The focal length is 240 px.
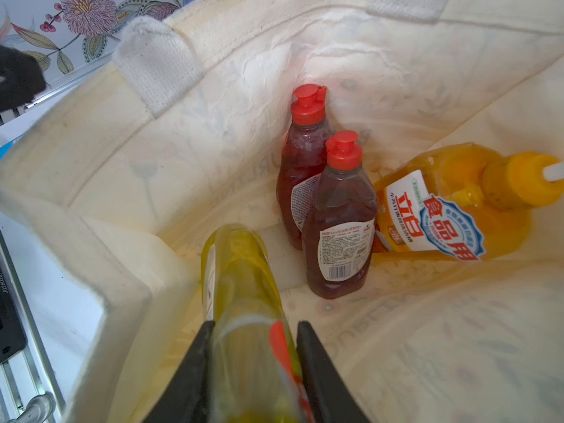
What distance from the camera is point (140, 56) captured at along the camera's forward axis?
0.106 m

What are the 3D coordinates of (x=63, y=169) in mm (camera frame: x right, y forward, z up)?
(-106, 103, 19)

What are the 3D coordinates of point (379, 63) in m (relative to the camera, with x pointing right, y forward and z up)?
(0.069, 0.177, 0.100)

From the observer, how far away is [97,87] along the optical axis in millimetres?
103

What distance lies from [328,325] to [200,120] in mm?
256

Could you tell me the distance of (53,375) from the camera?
29.3 cm

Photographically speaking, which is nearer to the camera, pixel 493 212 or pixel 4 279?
pixel 493 212

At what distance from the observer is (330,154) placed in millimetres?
202

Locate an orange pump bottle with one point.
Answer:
[455,204]

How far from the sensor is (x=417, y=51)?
0.168 m

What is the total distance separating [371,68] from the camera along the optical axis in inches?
7.11

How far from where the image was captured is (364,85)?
0.633ft

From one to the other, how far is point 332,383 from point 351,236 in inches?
7.24

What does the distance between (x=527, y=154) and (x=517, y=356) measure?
0.378 feet

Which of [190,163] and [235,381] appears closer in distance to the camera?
[235,381]

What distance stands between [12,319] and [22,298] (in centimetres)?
2.6

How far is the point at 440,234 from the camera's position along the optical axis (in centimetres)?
20.7

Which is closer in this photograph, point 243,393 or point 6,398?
point 243,393

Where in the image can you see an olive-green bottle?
(239, 279)
